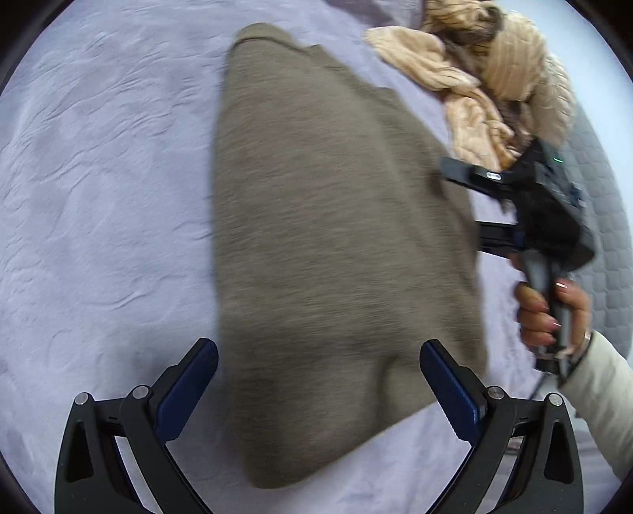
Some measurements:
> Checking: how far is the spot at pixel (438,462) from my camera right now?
~17.7 cm
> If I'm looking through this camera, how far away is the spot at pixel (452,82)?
~28.0 cm
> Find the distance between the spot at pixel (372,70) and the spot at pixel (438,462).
~45.3 cm
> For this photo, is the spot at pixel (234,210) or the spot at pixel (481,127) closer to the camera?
the spot at pixel (234,210)
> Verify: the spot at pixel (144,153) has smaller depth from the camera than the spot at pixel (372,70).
yes
